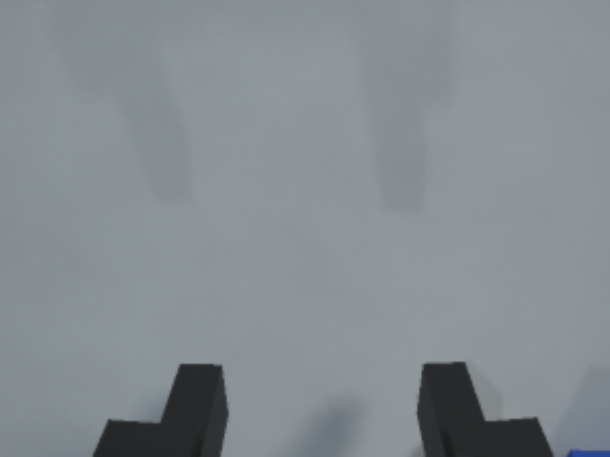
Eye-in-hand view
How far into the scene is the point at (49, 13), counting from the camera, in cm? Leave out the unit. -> 14.3
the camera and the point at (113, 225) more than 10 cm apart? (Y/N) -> Y
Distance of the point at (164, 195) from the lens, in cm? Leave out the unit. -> 16.4
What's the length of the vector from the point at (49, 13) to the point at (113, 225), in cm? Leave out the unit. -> 7.0
